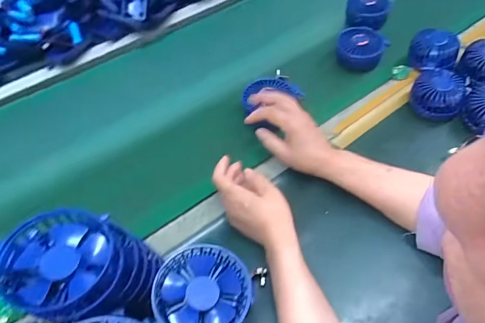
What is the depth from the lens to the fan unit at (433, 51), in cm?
65.7
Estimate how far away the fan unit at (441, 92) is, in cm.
61.7
